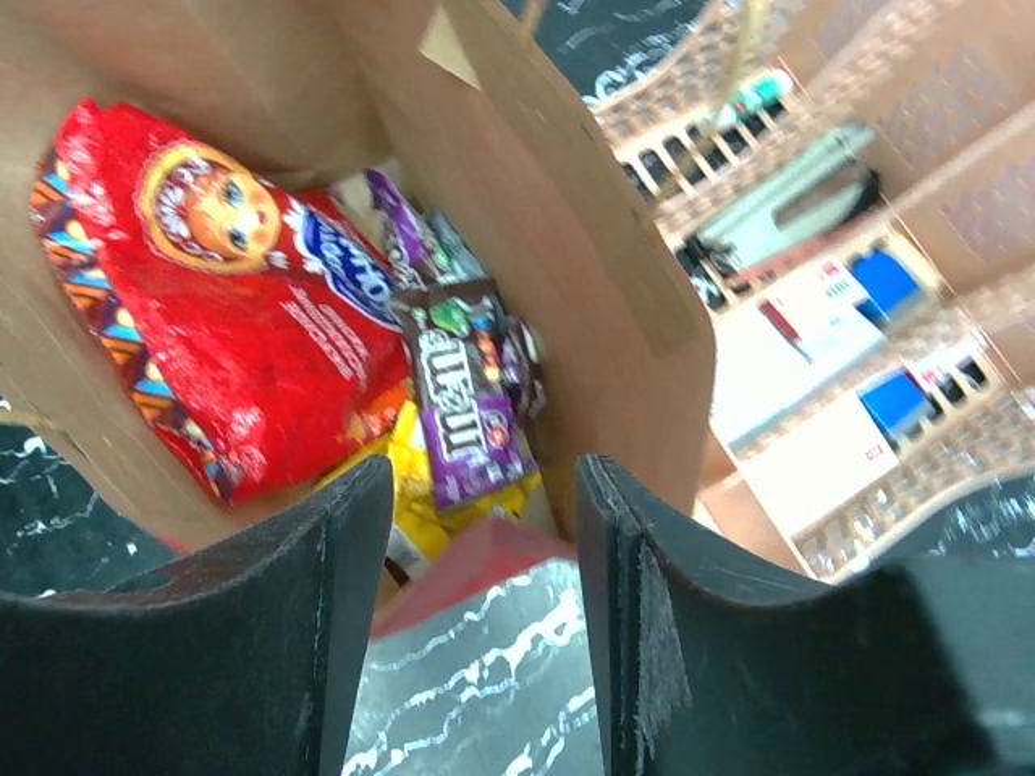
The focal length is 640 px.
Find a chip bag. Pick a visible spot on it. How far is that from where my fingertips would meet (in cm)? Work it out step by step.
Where the fingertips would meet: at (484, 465), depth ≈ 14.9 cm
Chip bag: at (232, 295), depth ≈ 29.8 cm
Ahead = object depth - fingertip depth = 29.8 - 14.9 = 14.9 cm
Right of the fingertips ≈ -12.7 cm
Down from the fingertips ≈ -6.3 cm
Straight-line distance = √(ahead² + right² + down²) = √(14.9² + (-12.7)² + (-6.3)²) = 20.6 cm
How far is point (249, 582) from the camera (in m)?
0.072
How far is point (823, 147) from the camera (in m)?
0.469
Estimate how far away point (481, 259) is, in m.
0.381
